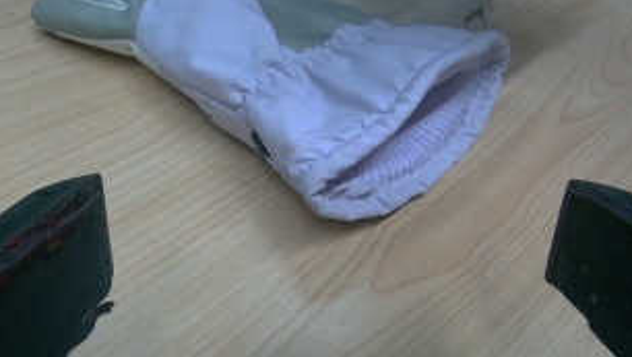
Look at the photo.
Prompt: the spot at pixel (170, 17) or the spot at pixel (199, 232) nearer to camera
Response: The spot at pixel (199, 232)

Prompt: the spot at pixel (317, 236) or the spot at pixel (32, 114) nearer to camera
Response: The spot at pixel (317, 236)

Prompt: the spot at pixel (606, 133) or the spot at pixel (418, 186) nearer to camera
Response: The spot at pixel (418, 186)

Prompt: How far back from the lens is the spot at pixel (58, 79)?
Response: 21.8cm

